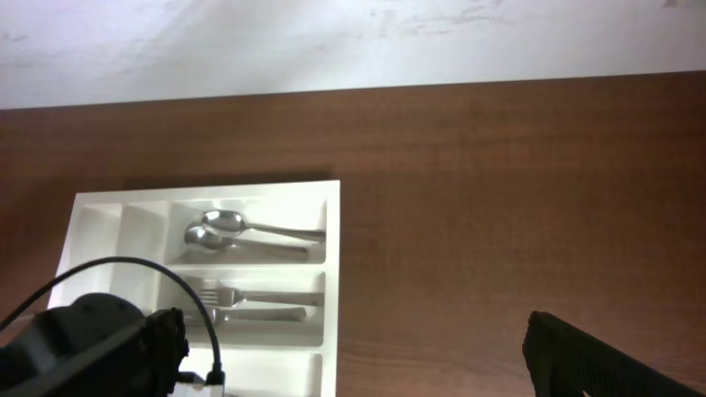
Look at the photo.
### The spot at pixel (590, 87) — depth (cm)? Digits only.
53.7

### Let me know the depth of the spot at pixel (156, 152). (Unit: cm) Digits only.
63.1

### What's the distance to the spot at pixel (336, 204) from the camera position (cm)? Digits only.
49.0

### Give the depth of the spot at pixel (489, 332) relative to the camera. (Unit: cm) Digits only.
45.7

